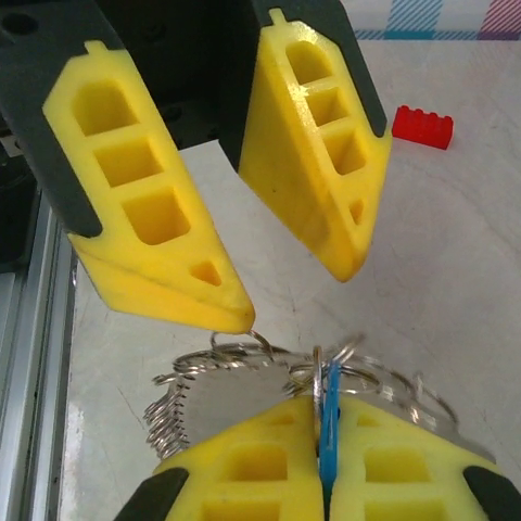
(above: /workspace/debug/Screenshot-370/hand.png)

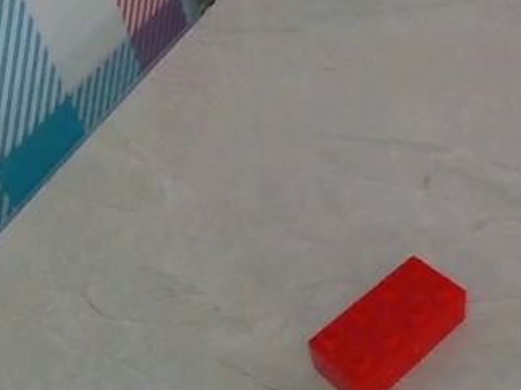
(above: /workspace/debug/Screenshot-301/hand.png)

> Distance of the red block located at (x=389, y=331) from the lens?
10 inches
